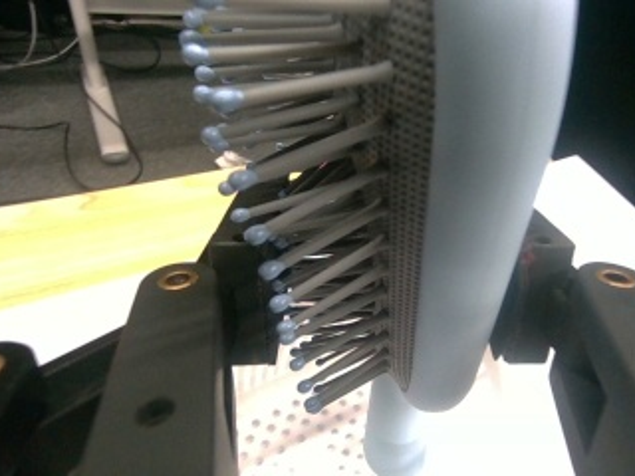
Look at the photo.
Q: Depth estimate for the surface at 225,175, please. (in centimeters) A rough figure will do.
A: 37
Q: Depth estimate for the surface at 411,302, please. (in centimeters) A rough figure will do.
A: 8
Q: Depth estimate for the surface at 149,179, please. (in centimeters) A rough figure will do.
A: 122
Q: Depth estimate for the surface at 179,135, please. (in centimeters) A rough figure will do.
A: 136
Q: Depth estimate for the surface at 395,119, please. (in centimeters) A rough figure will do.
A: 6
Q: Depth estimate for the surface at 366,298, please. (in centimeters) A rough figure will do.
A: 8
